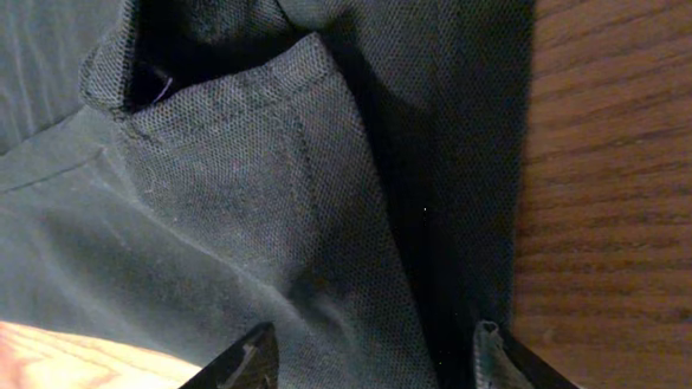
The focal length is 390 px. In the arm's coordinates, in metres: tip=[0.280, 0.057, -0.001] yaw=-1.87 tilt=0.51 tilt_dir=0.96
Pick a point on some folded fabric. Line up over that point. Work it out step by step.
Folded fabric: pixel (272, 202)
Where the gripper would land: (383, 341)
Error right in the image ≈ -0.031 m
Error up in the image ≈ 0.033 m
Image right, in the arm's axes = (cos(yaw), sin(yaw)) = (cos(-1.87), sin(-1.87)) = (-0.295, -0.956)
Image up, in the arm's axes = (-sin(yaw), cos(yaw)) = (0.956, -0.295)
Move = error right × image right + error up × image up = -0.031 × (-0.295, -0.956) + 0.033 × (0.956, -0.295) = (0.041, 0.020) m
Target = tip + move = (0.280, 0.057) + (0.041, 0.020) = (0.321, 0.077) m
Distance to move = √(0.041² + 0.020²) = 0.046 m
Already lined up (within 0.02 m)? 0.046 ≥ 0.02, so no
